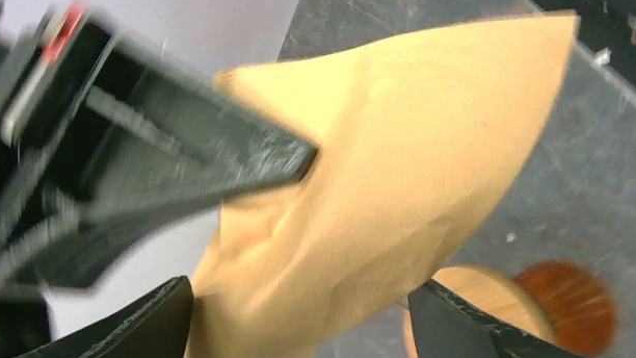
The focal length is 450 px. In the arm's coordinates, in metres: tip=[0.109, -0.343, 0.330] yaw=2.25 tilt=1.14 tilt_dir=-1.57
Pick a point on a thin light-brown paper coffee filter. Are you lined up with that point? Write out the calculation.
Thin light-brown paper coffee filter: pixel (422, 106)
Where the gripper would land, going straight down: (300, 286)
Error right in the picture: about 0.026 m
Error up in the picture: about 0.058 m
Picture right, in the arm's axes = (cos(yaw), sin(yaw)) = (cos(2.25), sin(2.25)) = (-0.628, 0.778)
Picture up, in the arm's axes = (-sin(yaw), cos(yaw)) = (-0.778, -0.628)
Move = error right * picture right + error up * picture up = 0.026 * (-0.628, 0.778) + 0.058 * (-0.778, -0.628) = (-0.061, -0.016) m
Target = tip + move = (0.109, -0.343) + (-0.061, -0.016) = (0.048, -0.359) m
Length of the move = sqrt((-0.061)^2 + (-0.016)^2) = 0.063 m
Lined up (within 0.02 m)? 0.063 >= 0.02, so no
